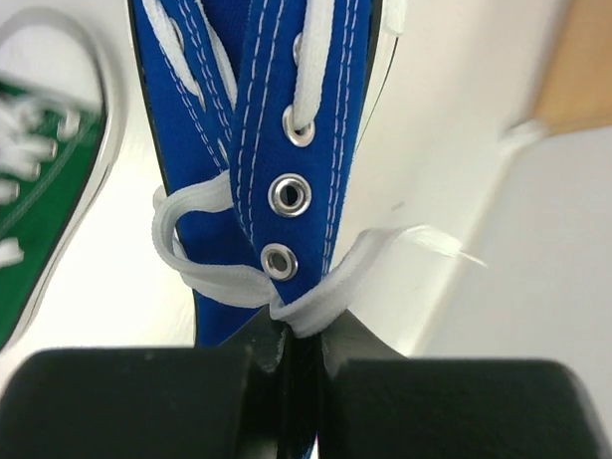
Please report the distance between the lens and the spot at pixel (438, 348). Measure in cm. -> Roughly 39.2 centimeters.
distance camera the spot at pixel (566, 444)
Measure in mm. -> Roughly 29 millimeters.
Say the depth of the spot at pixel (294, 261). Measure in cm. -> Roughly 9.6 centimeters.
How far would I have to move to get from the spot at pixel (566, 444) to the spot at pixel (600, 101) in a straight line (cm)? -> Roughly 41.0 centimeters.
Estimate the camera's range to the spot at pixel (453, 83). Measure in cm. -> Roughly 39.1 centimeters.
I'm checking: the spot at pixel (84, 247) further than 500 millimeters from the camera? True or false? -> False.
